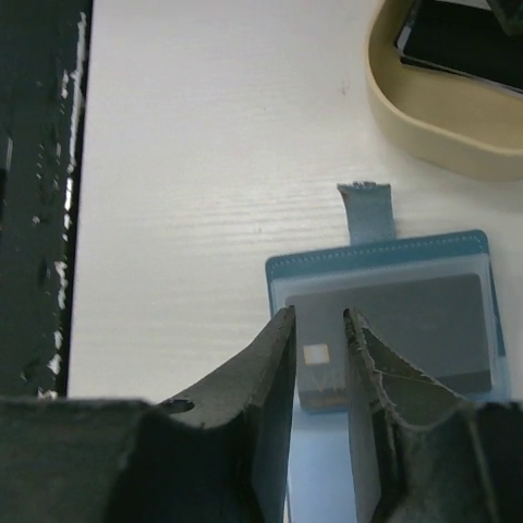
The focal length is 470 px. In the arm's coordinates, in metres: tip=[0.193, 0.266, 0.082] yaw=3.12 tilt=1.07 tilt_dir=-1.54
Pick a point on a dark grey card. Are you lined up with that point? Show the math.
Dark grey card: at (423, 313)
Spot straight below the gripper: (332, 324)
Offset right in the image ~ 0.040 m
Offset up in the image ~ 0.005 m
Image right, in the arm's axes = (cos(yaw), sin(yaw)) = (cos(3.12), sin(3.12)) = (-1.000, 0.022)
Image up, in the arm's axes = (-sin(yaw), cos(yaw)) = (-0.022, -1.000)
Move = offset right * image right + offset up * image up = 0.040 * (-1.000, 0.022) + 0.005 * (-0.022, -1.000) = (-0.040, -0.004) m
Target = tip + move = (0.193, 0.266) + (-0.040, -0.004) = (0.153, 0.262) m
Distance to move = sqrt((-0.040)**2 + (-0.004)**2) = 0.040 m
Lined up (within 0.02 m)? 0.040 >= 0.02, so no
